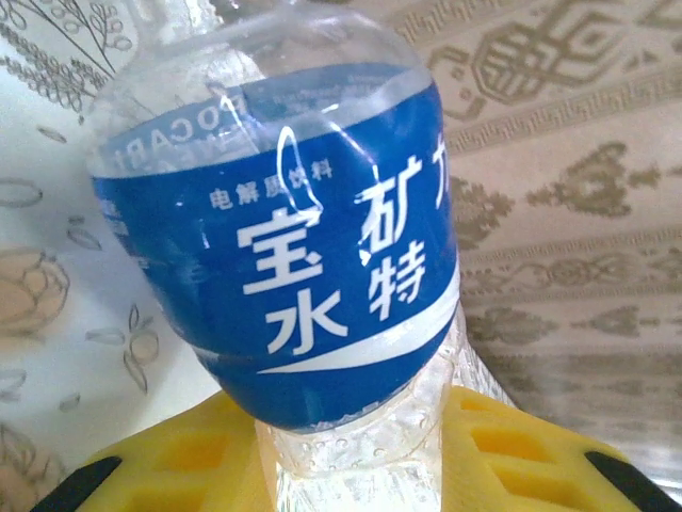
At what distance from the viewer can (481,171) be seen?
0.611 feet

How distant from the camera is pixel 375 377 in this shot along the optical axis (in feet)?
0.215

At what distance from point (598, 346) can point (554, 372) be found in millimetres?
74

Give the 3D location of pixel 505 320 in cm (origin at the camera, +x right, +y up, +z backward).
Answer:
(11.8, -4.7, -30.4)

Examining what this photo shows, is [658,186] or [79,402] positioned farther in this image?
[658,186]

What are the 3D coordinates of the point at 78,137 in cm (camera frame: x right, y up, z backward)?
(-6.0, 2.7, -9.2)

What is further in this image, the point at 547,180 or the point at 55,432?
the point at 547,180

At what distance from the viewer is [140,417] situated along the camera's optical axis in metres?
0.096

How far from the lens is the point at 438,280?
70 millimetres

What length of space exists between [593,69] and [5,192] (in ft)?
0.550

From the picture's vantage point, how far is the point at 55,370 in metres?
0.083

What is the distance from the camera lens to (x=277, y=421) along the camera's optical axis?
0.067 metres

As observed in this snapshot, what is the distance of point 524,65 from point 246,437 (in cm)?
14.3

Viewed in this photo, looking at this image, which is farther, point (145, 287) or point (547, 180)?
point (547, 180)

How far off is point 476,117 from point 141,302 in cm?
13.6

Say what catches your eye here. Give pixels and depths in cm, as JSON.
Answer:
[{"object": "blue-labelled bottle", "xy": [320, 267], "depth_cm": 5.7}]

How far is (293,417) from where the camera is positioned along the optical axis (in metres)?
0.065

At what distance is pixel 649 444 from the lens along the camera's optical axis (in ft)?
1.681
